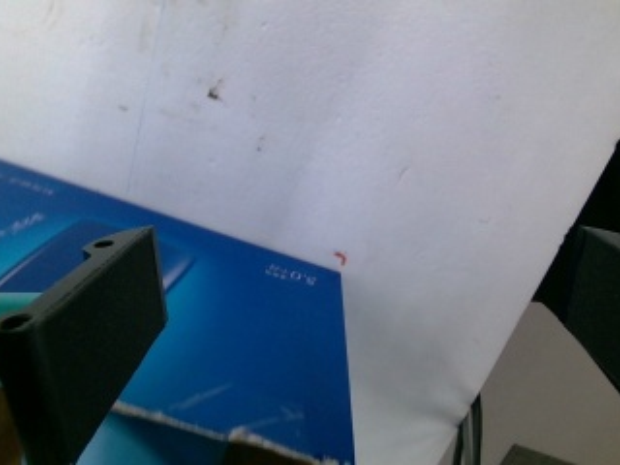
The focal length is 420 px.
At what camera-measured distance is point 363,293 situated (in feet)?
1.003

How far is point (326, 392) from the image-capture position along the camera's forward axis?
175 millimetres

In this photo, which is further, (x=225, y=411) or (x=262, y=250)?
(x=262, y=250)

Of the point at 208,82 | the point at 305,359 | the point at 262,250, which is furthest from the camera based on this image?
the point at 262,250

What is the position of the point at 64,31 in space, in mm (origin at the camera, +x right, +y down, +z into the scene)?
(-146, -119, 254)

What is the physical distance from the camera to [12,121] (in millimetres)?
272

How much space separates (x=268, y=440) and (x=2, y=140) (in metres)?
0.261

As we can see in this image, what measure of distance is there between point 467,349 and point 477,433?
0.261ft

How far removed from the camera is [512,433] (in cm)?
107.2

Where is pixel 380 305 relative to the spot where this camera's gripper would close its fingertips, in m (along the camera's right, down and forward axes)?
(0.038, 0.046, 0.195)

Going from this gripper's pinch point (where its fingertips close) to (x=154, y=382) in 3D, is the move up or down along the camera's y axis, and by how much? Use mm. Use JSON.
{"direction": "down", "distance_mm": 45}

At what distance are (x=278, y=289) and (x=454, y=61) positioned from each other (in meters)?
0.175

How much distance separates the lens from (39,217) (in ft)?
0.741

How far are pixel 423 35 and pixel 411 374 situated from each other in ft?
0.798

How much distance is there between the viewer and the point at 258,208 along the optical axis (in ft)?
0.941

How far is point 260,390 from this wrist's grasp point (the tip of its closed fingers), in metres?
0.080

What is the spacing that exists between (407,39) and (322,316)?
17.1 cm

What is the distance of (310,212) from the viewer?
0.287m

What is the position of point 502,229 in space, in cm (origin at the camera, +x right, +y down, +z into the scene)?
(13.4, -0.2, 28.7)

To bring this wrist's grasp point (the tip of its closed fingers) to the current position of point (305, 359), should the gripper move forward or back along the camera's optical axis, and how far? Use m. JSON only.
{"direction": "forward", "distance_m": 0.079}

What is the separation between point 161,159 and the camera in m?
0.278

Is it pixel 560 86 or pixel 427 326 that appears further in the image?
pixel 427 326

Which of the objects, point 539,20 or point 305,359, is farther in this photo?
point 539,20

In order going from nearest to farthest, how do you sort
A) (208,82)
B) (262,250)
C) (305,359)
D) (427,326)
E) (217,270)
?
(305,359) → (217,270) → (208,82) → (262,250) → (427,326)

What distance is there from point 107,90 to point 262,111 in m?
0.096

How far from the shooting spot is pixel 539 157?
270 millimetres

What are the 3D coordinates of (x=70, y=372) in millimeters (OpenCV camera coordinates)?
(-37, 22, 66)
